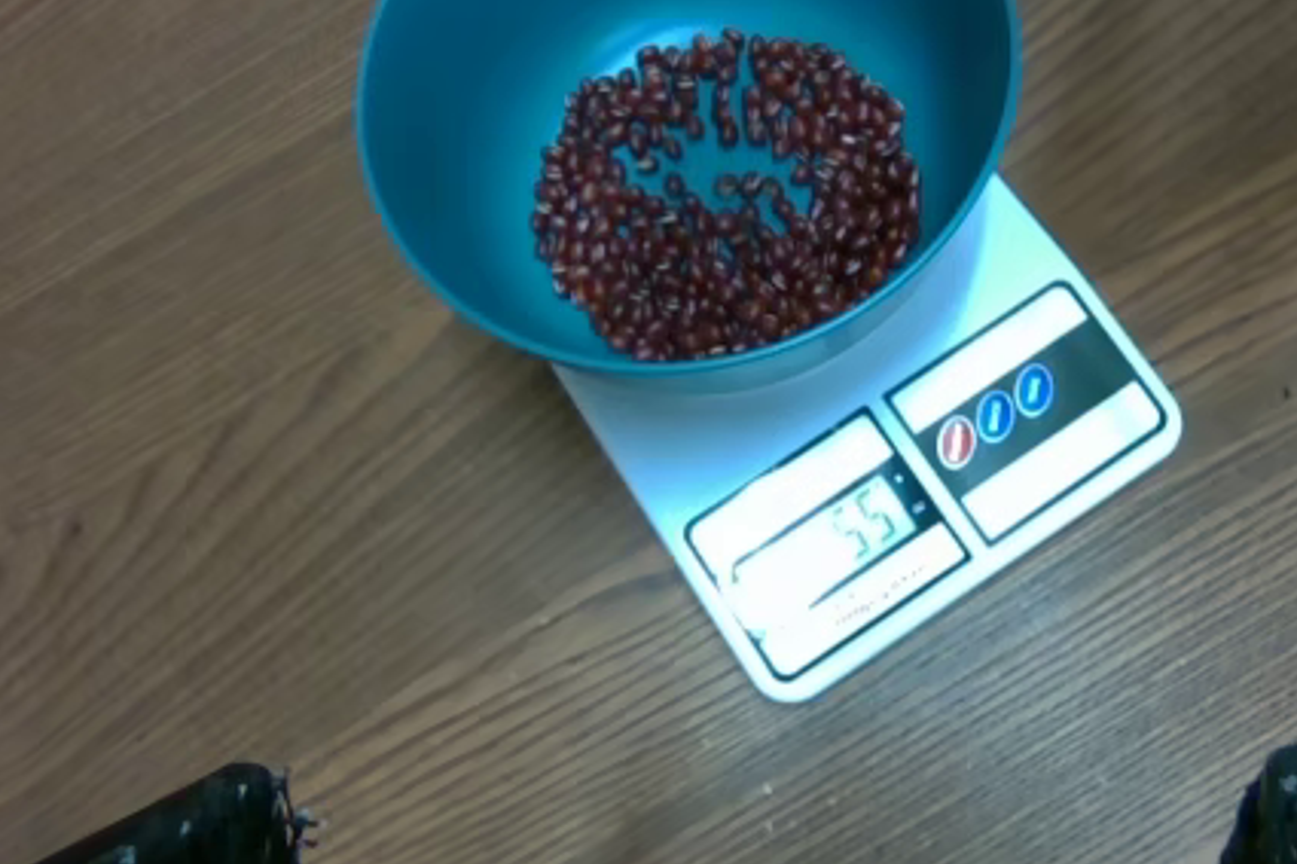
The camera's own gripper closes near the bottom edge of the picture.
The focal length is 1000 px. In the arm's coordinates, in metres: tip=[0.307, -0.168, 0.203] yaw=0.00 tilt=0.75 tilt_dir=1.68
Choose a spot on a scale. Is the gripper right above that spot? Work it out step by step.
Scale: at (849, 486)
Spot straight below the gripper: (840, 788)
Offset right in the picture: about 0.005 m
Offset up in the picture: about 0.087 m
Picture right, in the arm's axes = (cos(yaw), sin(yaw)) = (cos(0.00), sin(0.00)) = (1.000, 0.000)
Picture up, in the arm's axes = (-sin(yaw), cos(yaw)) = (0.000, 1.000)
Move = offset right * picture right + offset up * picture up = 0.005 * (1.000, 0.000) + 0.087 * (0.000, 1.000) = (0.005, 0.087) m
Goal = tip + move = (0.307, -0.168) + (0.005, 0.087) = (0.312, -0.081) m
Length of the move = sqrt(0.005^2 + 0.087^2) = 0.087 m
Lined up (within 0.02 m)? 0.087 >= 0.02, so no
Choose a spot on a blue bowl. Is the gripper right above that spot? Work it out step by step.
Blue bowl: at (523, 7)
Spot straight below the gripper: (840, 788)
Offset right in the picture: about -0.088 m
Offset up in the picture: about 0.219 m
Picture right, in the arm's axes = (cos(yaw), sin(yaw)) = (cos(0.00), sin(0.00)) = (1.000, 0.000)
Picture up, in the arm's axes = (-sin(yaw), cos(yaw)) = (0.000, 1.000)
Move = offset right * picture right + offset up * picture up = -0.088 * (1.000, 0.000) + 0.219 * (0.000, 1.000) = (-0.088, 0.219) m
Goal = tip + move = (0.307, -0.168) + (-0.088, 0.219) = (0.219, 0.051) m
Length of the move = sqrt((-0.088)^2 + 0.219^2) = 0.236 m
Lined up (within 0.02 m)? 0.236 >= 0.02, so no
